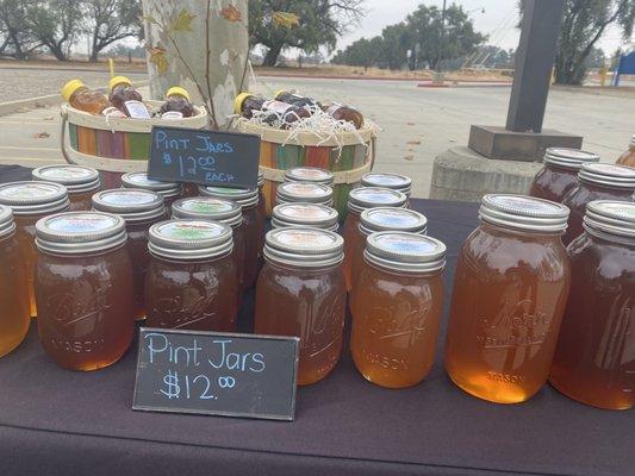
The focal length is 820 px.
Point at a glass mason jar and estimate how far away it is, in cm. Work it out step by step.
Location: (508, 300)
Endpoints: (491, 400), (527, 198)
Size in pixels = √((527 - 491)² + (400 - 198)²) = 205 px
Real size ≈ 17.5 cm
Depth = focal length · real size / size in pixels = 820 · 17.5 / 205 = 70.0 cm
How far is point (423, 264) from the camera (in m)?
0.700
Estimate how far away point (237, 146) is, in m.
0.900
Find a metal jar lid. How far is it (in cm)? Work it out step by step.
Location: (80, 232)
Endpoints: (36, 235), (124, 231)
Size in pixels = √((124 - 36)² + (235 - 231)²) = 88 px
Real size ≈ 7.6 cm
Depth = focal length · real size / size in pixels = 820 · 7.6 / 88 = 70.8 cm
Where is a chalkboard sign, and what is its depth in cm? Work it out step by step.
Location: (216, 374)
Endpoints: (137, 369), (296, 379)
Size in pixels = √((296 - 137)² + (379 - 369)²) = 159 px
Real size ≈ 13.6 cm
Depth = focal length · real size / size in pixels = 820 · 13.6 / 159 = 70.1 cm
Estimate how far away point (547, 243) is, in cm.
68.7
